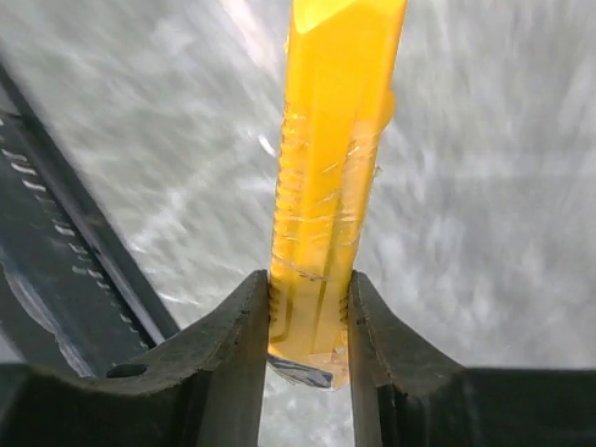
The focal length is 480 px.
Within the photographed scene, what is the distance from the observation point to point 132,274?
36.3 cm

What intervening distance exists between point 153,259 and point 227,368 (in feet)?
0.937

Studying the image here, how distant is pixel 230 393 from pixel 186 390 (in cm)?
2.3

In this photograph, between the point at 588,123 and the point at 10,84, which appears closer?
the point at 588,123

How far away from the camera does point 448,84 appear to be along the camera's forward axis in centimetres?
26.3

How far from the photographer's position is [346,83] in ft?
0.323

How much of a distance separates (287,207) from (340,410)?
0.278 meters

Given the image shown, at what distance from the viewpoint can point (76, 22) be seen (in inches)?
12.16

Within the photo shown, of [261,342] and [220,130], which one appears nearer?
[261,342]

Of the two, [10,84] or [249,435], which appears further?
[10,84]

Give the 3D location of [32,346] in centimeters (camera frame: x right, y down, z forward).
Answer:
(-21.9, 10.1, 40.6)

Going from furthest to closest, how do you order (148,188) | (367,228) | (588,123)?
(148,188)
(367,228)
(588,123)

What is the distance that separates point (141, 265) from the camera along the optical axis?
357mm

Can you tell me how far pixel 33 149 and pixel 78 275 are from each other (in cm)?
9.7

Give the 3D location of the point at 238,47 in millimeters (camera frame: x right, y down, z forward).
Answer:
(-35, -105, 286)

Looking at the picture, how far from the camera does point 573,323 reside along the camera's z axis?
0.287 m

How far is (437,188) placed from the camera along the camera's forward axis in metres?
0.283

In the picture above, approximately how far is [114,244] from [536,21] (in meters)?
0.309

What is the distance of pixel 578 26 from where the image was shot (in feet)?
0.779

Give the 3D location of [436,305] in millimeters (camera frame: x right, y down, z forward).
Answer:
(90, 54, 307)

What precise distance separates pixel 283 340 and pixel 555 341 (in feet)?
0.748

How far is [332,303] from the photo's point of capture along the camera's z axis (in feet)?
0.444

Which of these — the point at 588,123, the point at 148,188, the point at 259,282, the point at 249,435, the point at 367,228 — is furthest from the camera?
the point at 148,188
